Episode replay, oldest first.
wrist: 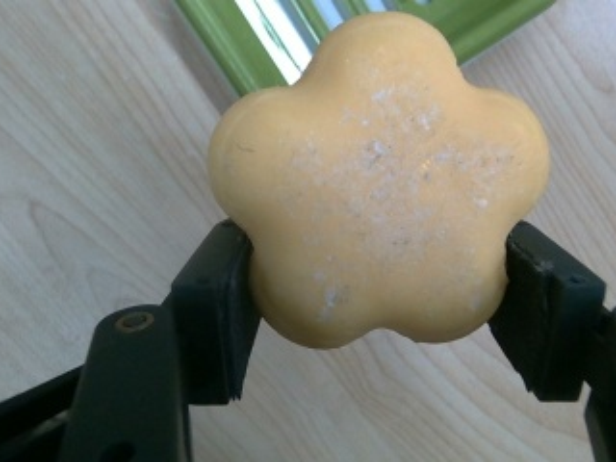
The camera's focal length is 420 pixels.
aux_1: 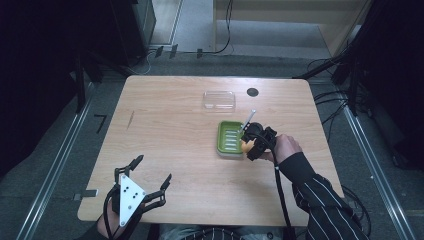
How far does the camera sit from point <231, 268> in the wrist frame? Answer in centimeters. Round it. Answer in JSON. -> {"value_cm": 7}
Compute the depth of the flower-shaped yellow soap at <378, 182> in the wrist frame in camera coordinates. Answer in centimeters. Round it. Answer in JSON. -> {"value_cm": 7}
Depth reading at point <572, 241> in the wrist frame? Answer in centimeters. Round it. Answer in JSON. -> {"value_cm": 18}
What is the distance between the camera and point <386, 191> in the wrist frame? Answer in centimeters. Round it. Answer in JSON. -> {"value_cm": 7}
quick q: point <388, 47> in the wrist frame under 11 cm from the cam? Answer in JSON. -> {"value": true}
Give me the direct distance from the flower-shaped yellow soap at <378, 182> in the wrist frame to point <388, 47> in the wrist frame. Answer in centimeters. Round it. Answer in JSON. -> {"value_cm": 2}
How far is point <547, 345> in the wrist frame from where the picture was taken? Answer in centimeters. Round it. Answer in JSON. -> {"value_cm": 7}
